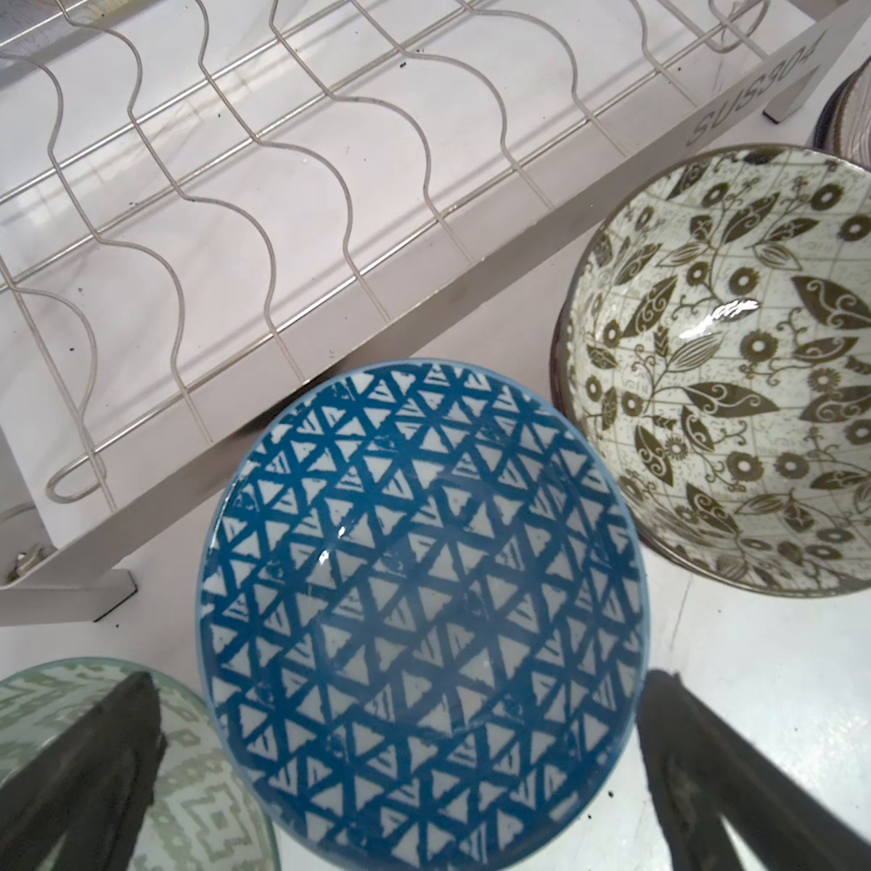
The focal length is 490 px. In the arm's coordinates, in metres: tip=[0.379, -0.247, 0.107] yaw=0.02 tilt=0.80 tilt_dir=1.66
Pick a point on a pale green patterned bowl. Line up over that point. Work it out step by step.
Pale green patterned bowl: at (205, 829)
Going straight down, the gripper lands at: (410, 662)
Error right in the image ≈ -0.072 m
Error up in the image ≈ -0.052 m
Image right, in the arm's axes = (cos(yaw), sin(yaw)) = (cos(0.02), sin(0.02)) = (1.000, 0.020)
Image up, in the arm's axes = (-sin(yaw), cos(yaw)) = (-0.020, 1.000)
Move = error right × image right + error up × image up = -0.072 × (1.000, 0.020) + (-0.052) × (-0.020, 1.000) = (-0.071, -0.053) m
New position = tip + move = (0.379, -0.247) + (-0.071, -0.053) = (0.308, -0.300) m
Length of the move = √((-0.071)² + (-0.053)²) = 0.089 m
Lined up before moving (within 0.02 m)? 0.089 ≥ 0.02, so no
